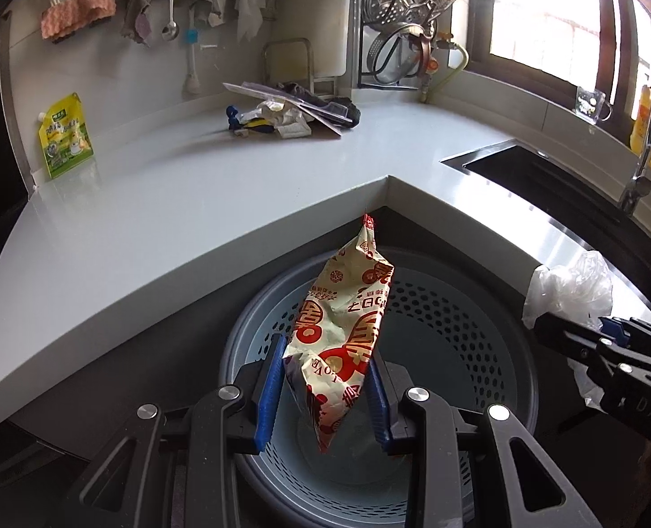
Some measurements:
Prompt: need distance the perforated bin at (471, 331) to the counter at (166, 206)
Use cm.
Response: The distance is about 33.2 cm.

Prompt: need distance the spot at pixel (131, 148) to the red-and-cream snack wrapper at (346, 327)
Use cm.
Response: The distance is about 54.5 cm.

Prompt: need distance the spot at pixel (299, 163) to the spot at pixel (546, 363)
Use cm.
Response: The distance is about 33.1 cm.

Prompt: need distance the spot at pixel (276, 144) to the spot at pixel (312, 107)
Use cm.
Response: The distance is about 7.1 cm.

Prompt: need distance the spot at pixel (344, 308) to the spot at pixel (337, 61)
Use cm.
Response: The distance is about 53.4 cm.

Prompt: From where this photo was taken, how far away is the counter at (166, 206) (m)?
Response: About 0.221 m from the camera.

